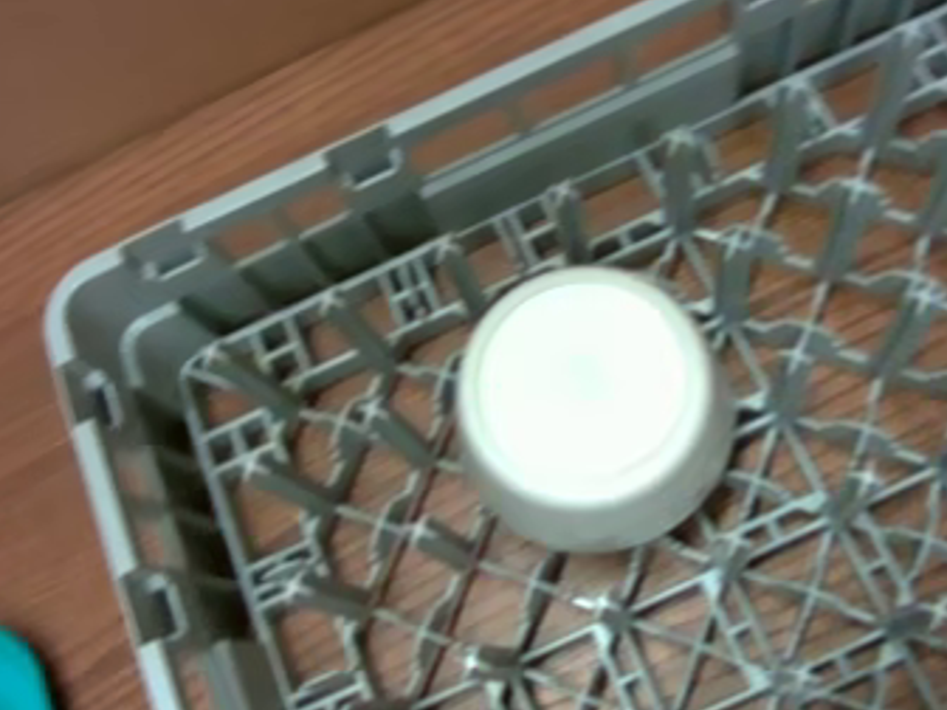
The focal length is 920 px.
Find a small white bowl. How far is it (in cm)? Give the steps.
Pixel: (590, 390)
Edge pixels: (525, 286), (650, 535)
Span in pixels = sqrt((650 - 525)^2 + (535 - 286)^2) = 279 px
True span ≈ 10.9 cm
Distance from the camera = focal length * true span / span in pixels = 920 * 10.9 / 279 = 35.9 cm
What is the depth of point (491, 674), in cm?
38.7
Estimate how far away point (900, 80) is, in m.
0.407
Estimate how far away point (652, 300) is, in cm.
35.0
